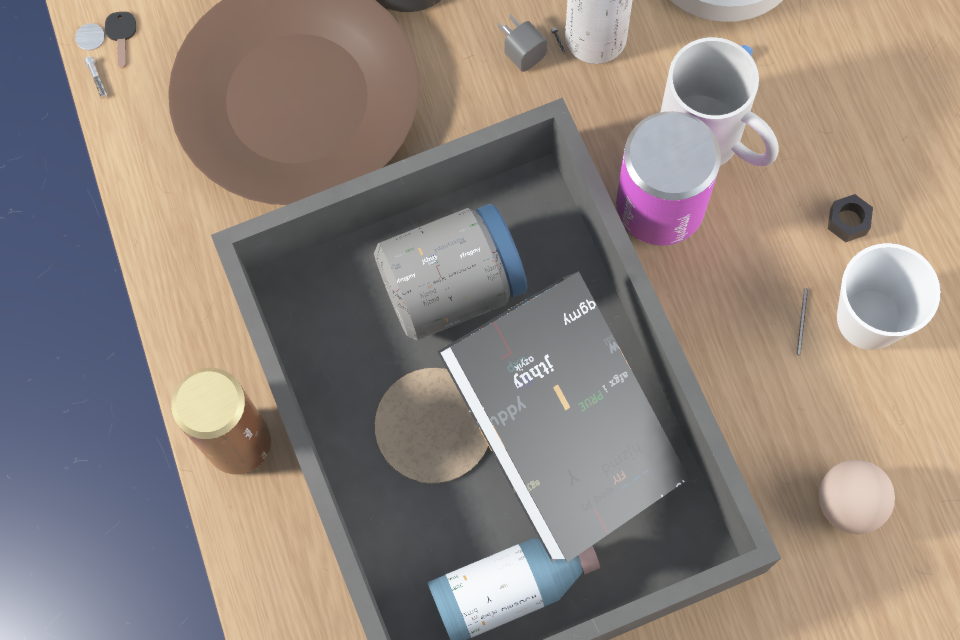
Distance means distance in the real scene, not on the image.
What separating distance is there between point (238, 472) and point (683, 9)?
547 mm

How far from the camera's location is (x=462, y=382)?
113.6cm

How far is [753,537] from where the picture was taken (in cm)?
113.5

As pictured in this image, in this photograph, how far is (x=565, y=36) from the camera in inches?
52.46

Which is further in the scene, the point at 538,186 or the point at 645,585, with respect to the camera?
the point at 538,186

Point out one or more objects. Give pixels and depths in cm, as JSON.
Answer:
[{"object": "cup", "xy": [886, 296], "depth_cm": 126.1}, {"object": "can", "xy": [221, 420], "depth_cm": 110.9}]

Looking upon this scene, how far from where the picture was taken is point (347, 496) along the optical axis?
1.22 m

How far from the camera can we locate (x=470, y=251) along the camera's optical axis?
3.918 ft

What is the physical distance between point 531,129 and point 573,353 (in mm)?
198

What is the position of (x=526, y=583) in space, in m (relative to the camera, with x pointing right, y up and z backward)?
(0.034, -0.195, -1.151)

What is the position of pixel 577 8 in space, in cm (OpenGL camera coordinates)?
(7.9, 25.2, -125.3)

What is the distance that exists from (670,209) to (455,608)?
0.35 metres

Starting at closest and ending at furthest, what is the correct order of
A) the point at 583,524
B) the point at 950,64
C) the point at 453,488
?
the point at 583,524 < the point at 453,488 < the point at 950,64

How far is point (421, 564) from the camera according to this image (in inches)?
47.49

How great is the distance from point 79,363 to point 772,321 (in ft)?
3.82

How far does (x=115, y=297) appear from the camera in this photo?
2147 millimetres

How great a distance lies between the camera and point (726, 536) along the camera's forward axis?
1.21m

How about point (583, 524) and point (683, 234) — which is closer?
point (583, 524)
